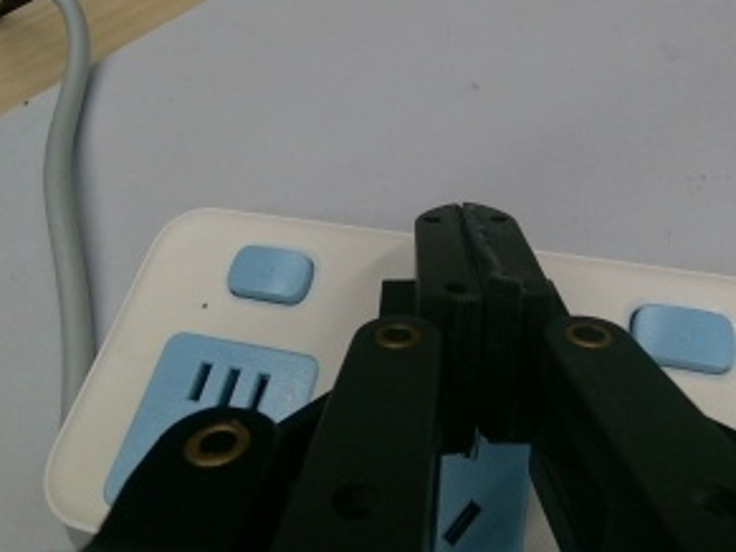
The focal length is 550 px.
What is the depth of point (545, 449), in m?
0.08
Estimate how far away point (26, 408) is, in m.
0.14
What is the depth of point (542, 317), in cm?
7.9
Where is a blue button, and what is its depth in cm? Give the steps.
Pixel: (271, 272)
Endpoints: (267, 299), (274, 249)
Size in pixels = √((274 - 267)² + (299 - 249)²) = 50 px
Real size ≈ 1.1 cm
Depth = focal length · real size / size in pixels = 550 · 1.1 / 50 = 12.1 cm
